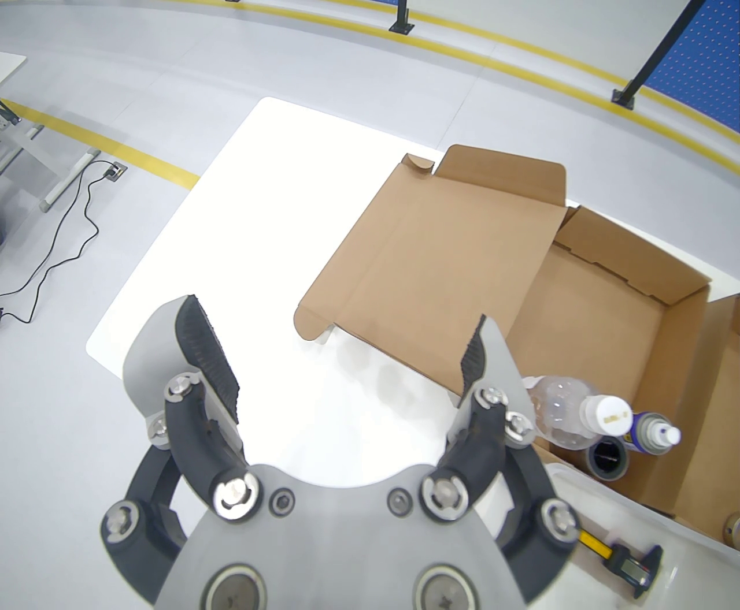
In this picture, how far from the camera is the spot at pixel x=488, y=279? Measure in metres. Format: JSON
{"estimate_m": 0.367}
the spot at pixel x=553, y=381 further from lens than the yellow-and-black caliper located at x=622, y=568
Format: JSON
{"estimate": false}
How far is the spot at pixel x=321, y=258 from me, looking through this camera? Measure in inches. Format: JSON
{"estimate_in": 17.8}
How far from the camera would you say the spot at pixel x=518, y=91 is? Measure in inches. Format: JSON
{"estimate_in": 61.0}
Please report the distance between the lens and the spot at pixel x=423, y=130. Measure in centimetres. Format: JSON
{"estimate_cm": 151.7}
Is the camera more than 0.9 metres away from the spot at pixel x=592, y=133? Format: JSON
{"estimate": true}
